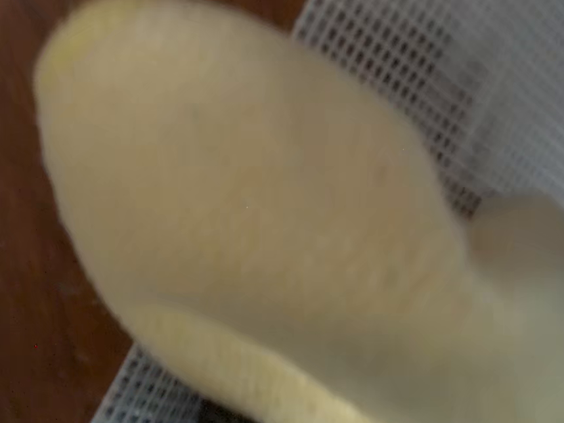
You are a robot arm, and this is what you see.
Q: Could you estimate how far pixel (269, 375) is from the camera (mm)?
A: 79 mm
Q: Tell me the distance between the camera and pixel (356, 33). [mm]
A: 85 mm
Q: How far are pixel (356, 33) and pixel (496, 2) from each other (mm)?
A: 31 mm
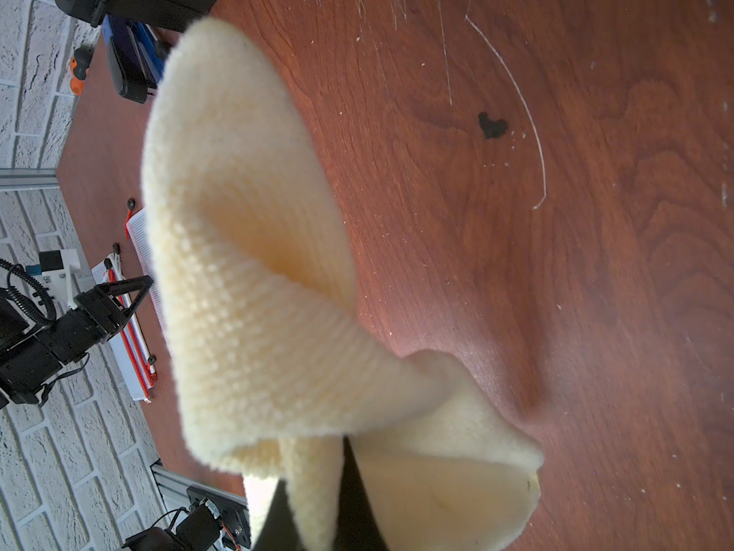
Q: Could you estimate how far pixel (501, 311) is from the camera (mm)?
A: 220 mm
Q: Tell me the distance between the camera and pixel (14, 383). [mm]
A: 327 mm
Q: How far are pixel (594, 83) and pixel (588, 433) from each other (mm)?
A: 187 mm
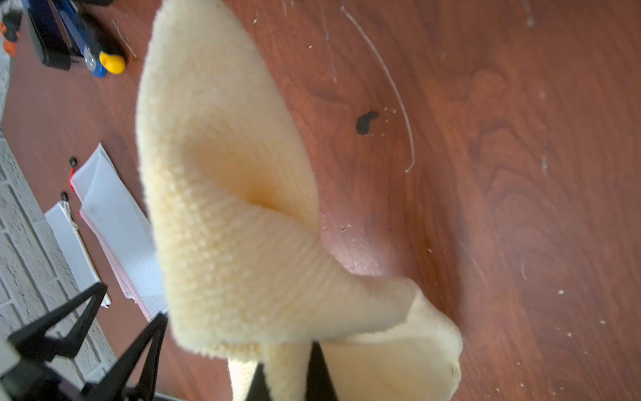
Q: Could you estimate how far pixel (70, 250) is from the camera (mm)?
A: 550 mm
Q: Tell me the distance between the camera and pixel (71, 166). [mm]
A: 415 mm
Q: How far are pixel (70, 250) and pixel (152, 305) from each other (mm)?
A: 331 mm
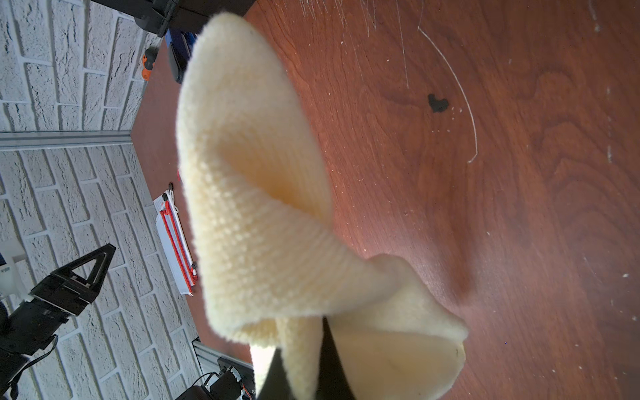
Q: Could you estimate how far pixel (147, 361) is from the camera (mm)?
A: 703 mm
Q: Tell me the distance between the camera and pixel (483, 365). [mm]
A: 210 mm
Q: How far are pixel (78, 25) and pixel (551, 271) from each other (mm)?
A: 796 mm
